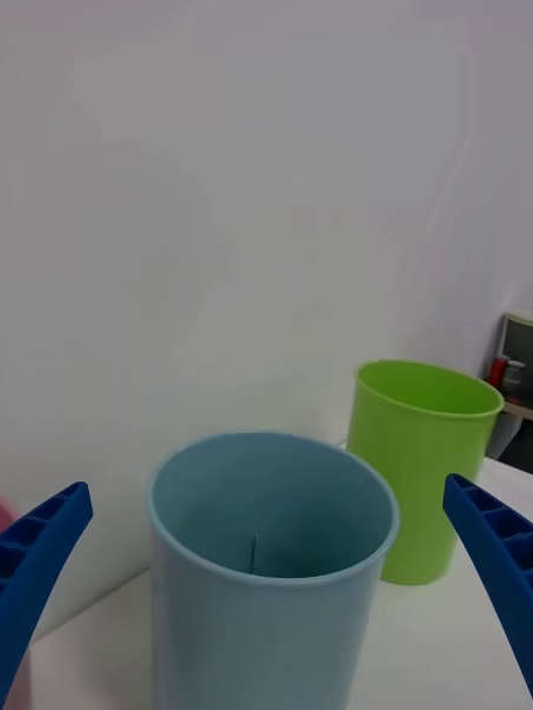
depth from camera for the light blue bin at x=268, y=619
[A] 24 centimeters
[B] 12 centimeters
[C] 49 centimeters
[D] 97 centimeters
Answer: A
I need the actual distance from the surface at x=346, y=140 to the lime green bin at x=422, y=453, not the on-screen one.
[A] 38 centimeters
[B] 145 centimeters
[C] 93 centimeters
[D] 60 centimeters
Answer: A
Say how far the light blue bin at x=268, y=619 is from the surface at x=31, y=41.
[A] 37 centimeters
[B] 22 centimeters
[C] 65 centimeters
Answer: A
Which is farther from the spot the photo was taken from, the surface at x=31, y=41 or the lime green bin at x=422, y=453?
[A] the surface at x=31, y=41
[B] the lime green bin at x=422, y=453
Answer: B
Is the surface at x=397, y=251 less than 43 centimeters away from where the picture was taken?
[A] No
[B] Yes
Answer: A
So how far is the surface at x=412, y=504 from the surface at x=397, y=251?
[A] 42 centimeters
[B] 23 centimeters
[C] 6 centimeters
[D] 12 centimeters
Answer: A
